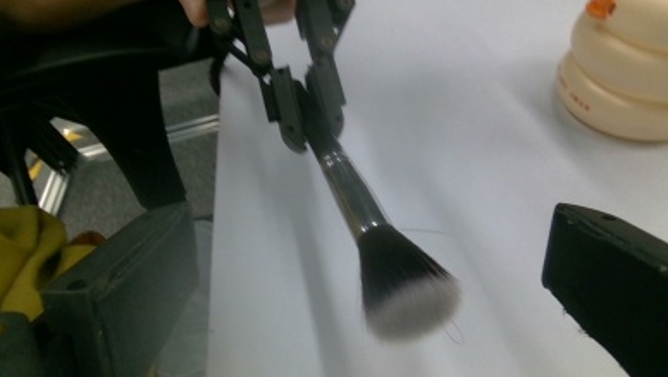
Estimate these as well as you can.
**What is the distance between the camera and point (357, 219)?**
I'd say 12 centimeters.

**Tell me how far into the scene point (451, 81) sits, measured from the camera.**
32 centimeters.

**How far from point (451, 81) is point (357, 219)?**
Straight line: 24 centimeters.

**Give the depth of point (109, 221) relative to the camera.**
It's roughly 115 centimeters from the lens.

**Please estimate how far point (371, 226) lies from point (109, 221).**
It's about 126 centimeters.

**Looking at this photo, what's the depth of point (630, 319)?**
About 7 centimeters from the camera.

